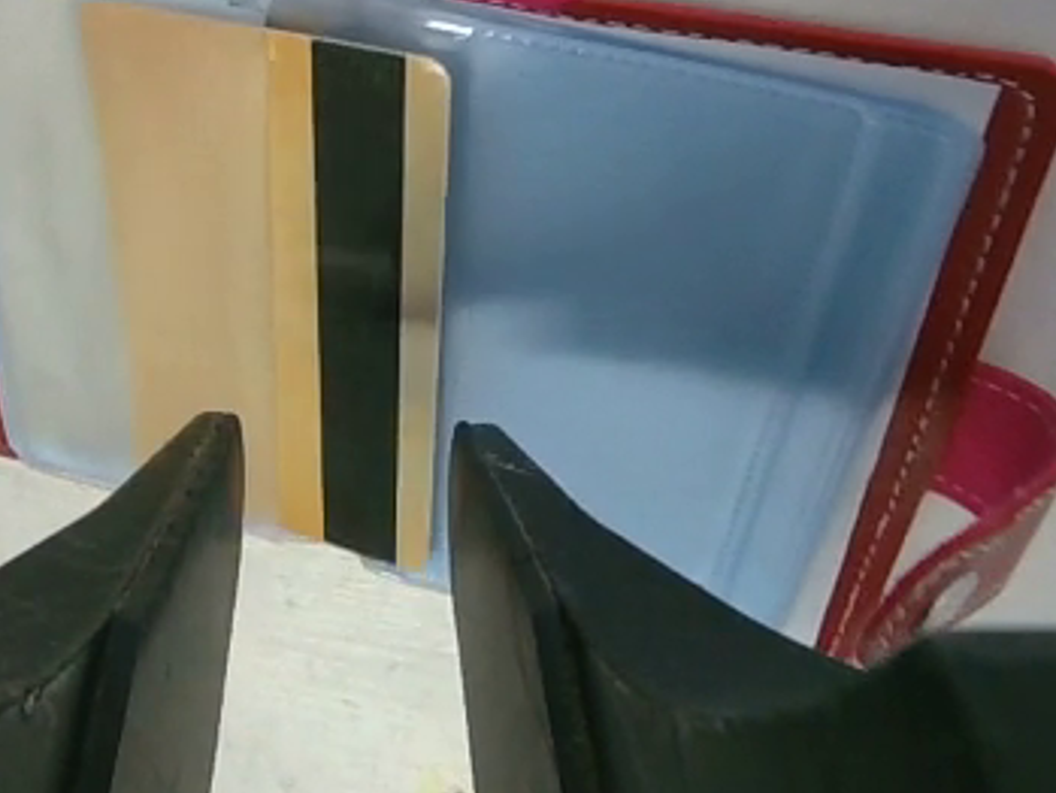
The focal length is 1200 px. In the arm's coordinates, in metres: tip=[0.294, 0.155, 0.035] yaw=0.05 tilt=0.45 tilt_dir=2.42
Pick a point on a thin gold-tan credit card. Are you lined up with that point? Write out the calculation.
Thin gold-tan credit card: at (273, 158)
Spot straight below the gripper: (406, 325)
Offset right in the image ≈ -0.020 m
Offset up in the image ≈ 0.024 m
Image right, in the arm's axes = (cos(yaw), sin(yaw)) = (cos(0.05), sin(0.05)) = (0.999, 0.050)
Image up, in the arm's axes = (-sin(yaw), cos(yaw)) = (-0.050, 0.999)
Move = offset right × image right + offset up × image up = -0.020 × (0.999, 0.050) + 0.024 × (-0.050, 0.999) = (-0.021, 0.023) m
New position = tip + move = (0.294, 0.155) + (-0.021, 0.023) = (0.273, 0.178) m
Distance to move = √((-0.021)² + 0.023²) = 0.031 m
Lined up (within 0.02 m)? 0.031 ≥ 0.02, so no
